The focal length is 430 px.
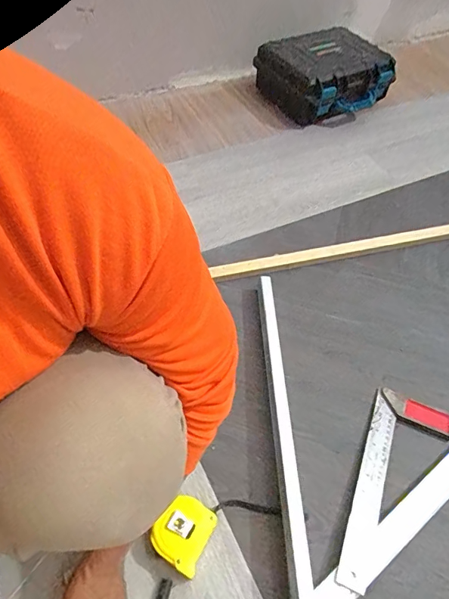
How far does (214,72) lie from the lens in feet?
4.166

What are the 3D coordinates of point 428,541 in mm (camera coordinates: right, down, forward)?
(279, 331, 586)

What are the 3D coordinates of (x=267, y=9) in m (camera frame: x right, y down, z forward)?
(0.119, -0.805, 1.192)

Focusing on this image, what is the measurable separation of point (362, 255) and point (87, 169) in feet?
2.459

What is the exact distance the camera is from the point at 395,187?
1.014 metres

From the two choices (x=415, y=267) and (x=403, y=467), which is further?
(x=415, y=267)

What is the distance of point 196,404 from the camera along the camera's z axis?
0.394 meters

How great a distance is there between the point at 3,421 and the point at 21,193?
142 millimetres

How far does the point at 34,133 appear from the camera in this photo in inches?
7.98

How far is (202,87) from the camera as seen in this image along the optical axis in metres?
1.270

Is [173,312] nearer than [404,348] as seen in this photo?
Yes

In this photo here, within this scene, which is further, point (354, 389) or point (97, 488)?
point (354, 389)

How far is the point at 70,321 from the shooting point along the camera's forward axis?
263 millimetres

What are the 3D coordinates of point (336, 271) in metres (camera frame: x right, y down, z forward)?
(0.228, -0.056, 0.870)

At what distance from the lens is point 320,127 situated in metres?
1.133

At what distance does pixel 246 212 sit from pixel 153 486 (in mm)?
786

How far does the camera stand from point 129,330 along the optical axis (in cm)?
29.2

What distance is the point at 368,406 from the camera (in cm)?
70.1

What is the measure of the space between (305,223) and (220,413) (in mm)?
637

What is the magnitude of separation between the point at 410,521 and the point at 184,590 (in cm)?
31.9

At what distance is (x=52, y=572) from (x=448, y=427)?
597 mm

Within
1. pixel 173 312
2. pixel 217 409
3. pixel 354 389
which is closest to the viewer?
pixel 173 312

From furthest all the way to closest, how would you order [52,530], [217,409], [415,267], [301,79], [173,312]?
[301,79] > [415,267] > [217,409] > [173,312] > [52,530]
